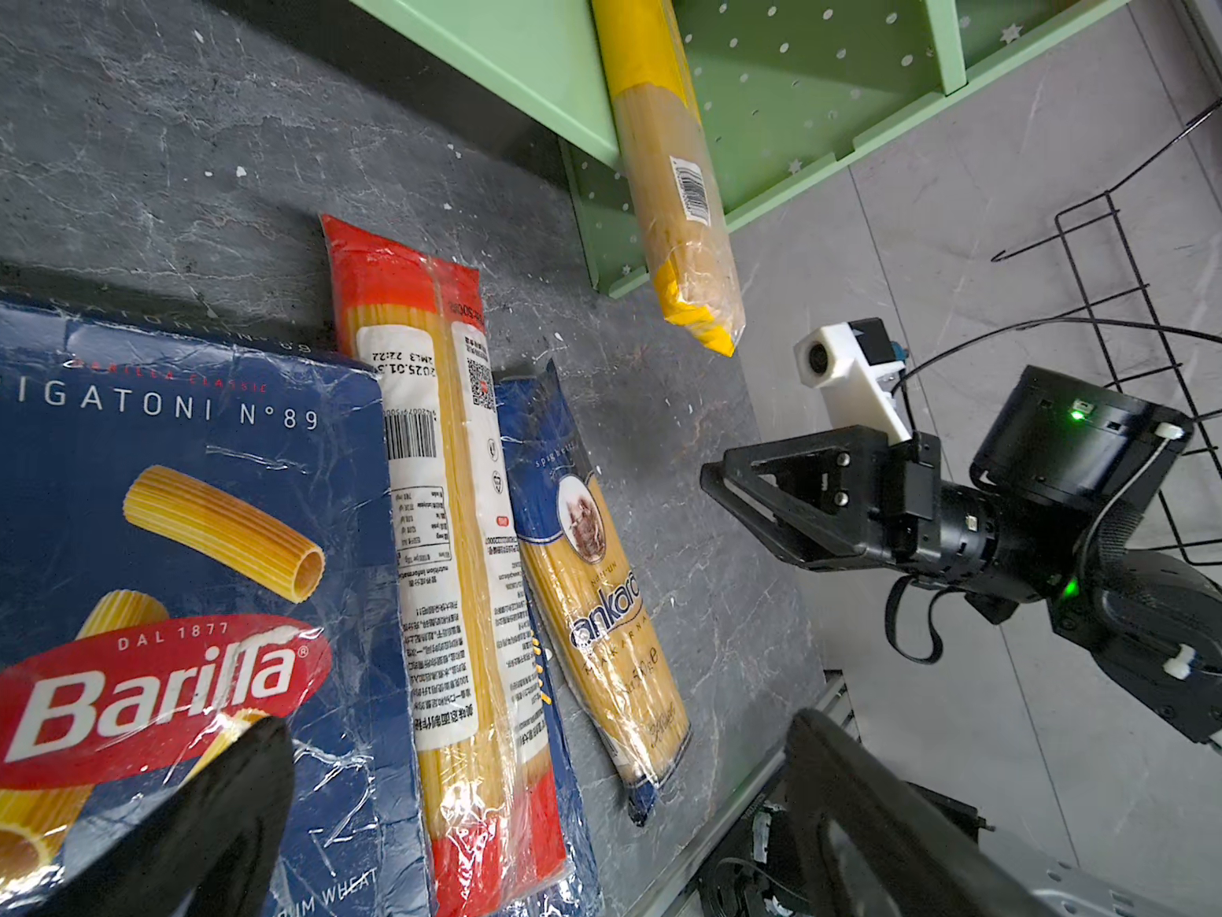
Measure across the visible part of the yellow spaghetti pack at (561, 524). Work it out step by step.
Actual size ≈ 26.0 cm
Opposite edges: (506, 379), (662, 787)
Size in pixels = √((662 - 506)² + (787 - 379)²) = 437 px
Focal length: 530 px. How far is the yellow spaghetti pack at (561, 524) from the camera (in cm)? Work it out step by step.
Distance from the camera = focal length × actual size / size in pixels = 530 × 26.0 / 437 = 31.5 cm
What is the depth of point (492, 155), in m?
0.425
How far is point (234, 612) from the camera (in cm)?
16.2
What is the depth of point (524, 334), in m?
0.396
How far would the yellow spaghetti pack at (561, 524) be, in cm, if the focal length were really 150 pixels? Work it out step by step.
Distance from the camera = focal length × actual size / size in pixels = 150 × 26.0 / 437 = 8.9 cm
